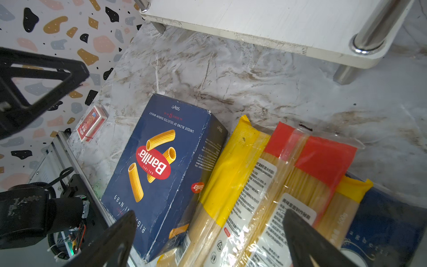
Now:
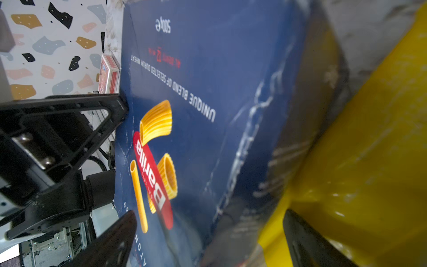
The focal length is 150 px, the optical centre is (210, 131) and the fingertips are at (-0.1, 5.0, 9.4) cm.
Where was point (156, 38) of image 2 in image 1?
[170, 110]
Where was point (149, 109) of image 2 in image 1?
[157, 134]
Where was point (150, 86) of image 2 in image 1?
[161, 125]
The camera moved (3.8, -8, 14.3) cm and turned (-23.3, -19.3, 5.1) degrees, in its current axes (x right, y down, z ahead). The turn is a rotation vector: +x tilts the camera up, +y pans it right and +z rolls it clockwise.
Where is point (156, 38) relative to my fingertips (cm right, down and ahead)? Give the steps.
Match in image 1: (170, 110)
Lens distortion: small
Corrected for the turn = (170, 110) rotated by (23.3, 19.3, -5.1) degrees = (215, 44)
Disparity in x = 215 - 156 = 59 px
Pixels from centre = 215 - 210 = 5 px
Depth = (focal length * move right - pixels from centre * move ahead) / disparity = (150 * 3.8 - 5 * 14.3) / 59 = (570 - 71.5) / 59 = 498.5 / 59 = 8.4 cm
Right of the camera: about -3.0 cm
Down from the camera: about -4.9 cm
Offset = (right, down, depth) - fingertips = (-3.0, -4.9, 8.4) - (-0.1, 5.0, 9.4) = (-2.9, -9.9, -1.0) cm
Is that point where the fingertips would close? no
